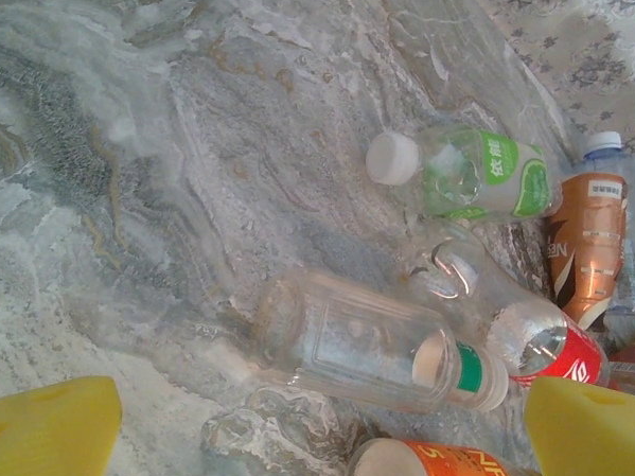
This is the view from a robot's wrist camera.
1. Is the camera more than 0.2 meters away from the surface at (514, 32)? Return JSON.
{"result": true}
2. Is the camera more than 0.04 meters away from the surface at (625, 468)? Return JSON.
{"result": true}
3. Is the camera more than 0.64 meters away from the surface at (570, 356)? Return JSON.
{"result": false}
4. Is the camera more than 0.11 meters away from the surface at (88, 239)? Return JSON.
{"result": true}
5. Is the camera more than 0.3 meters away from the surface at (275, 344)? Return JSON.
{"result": false}
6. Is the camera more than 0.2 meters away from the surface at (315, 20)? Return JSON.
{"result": true}
